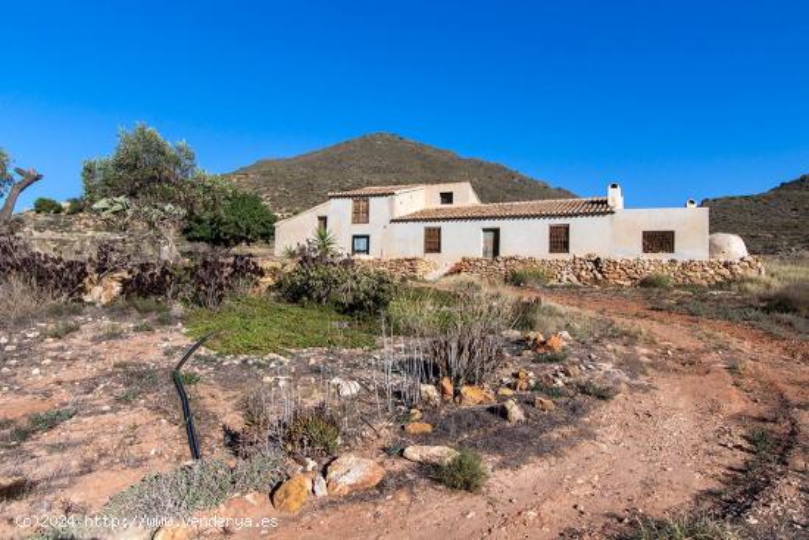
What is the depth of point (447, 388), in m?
5.570
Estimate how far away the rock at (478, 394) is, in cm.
547.7
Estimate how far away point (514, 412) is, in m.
4.953
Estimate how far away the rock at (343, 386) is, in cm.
560.9
